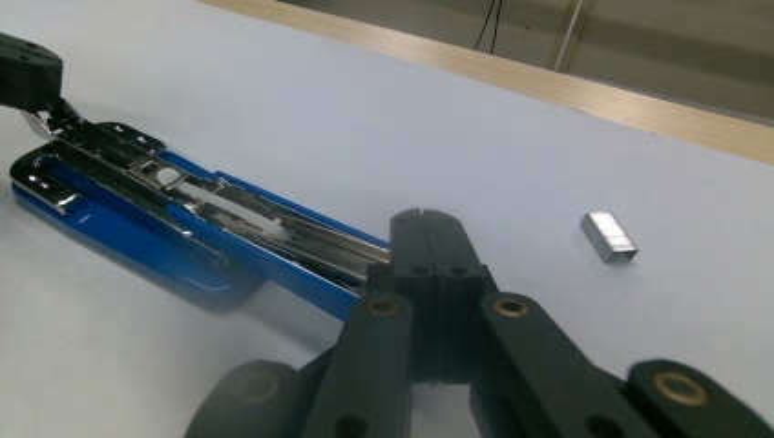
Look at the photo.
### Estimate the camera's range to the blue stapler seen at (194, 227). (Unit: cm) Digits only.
14.1

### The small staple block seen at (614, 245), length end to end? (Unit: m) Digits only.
0.025

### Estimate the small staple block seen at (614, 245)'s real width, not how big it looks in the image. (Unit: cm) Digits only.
1.5

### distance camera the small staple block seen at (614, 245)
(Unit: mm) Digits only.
170

